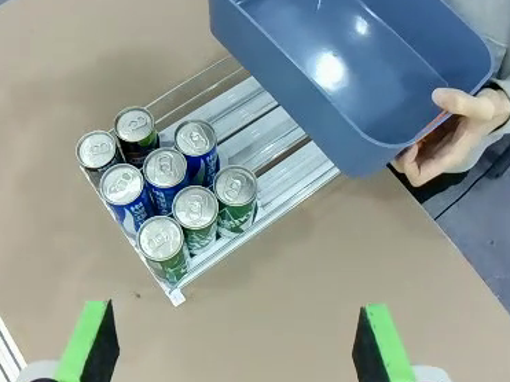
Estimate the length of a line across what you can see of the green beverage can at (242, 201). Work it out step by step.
True size ≈ 4.2 cm
Opposite edges: (219, 201), (256, 201)
Size in pixels = 256 − 219 = 37 px
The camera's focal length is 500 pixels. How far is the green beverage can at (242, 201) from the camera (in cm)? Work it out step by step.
Depth = focal length × true size ÷ size in pixels = 500 × 4.2 ÷ 37 = 56.8 cm
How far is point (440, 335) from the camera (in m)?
0.63
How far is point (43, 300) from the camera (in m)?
0.65
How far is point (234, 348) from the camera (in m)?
0.63
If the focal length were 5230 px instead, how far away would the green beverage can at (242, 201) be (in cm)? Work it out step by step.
Depth = focal length × true size ÷ size in pixels = 5230 × 4.2 ÷ 37 = 593.7 cm
